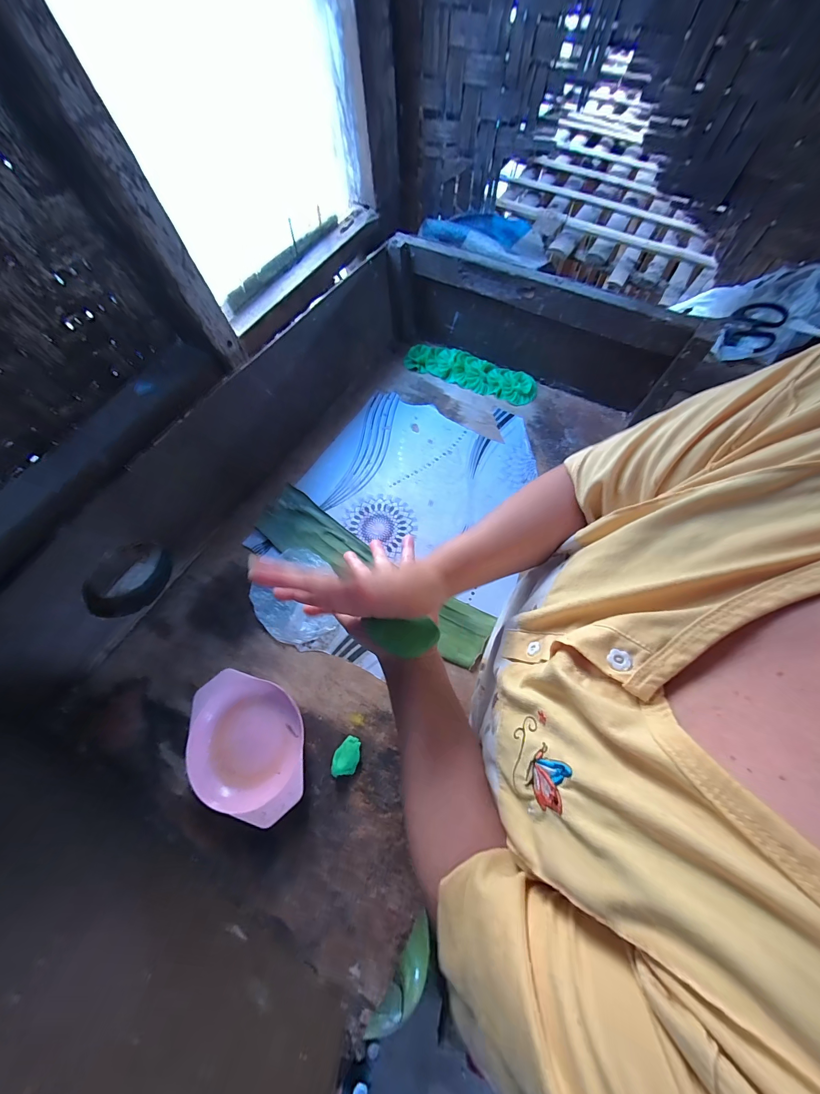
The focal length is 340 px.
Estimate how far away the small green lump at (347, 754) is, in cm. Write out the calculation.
Opposite edges: (352, 735), (338, 779)
True size ≈ 5.9 cm
Size in the image = √((352 − 338)² + (779 − 735)²) = 46 px
Distance from the camera = focal length × true size / size in the image = 340 × 5.9 / 46 = 43.6 cm
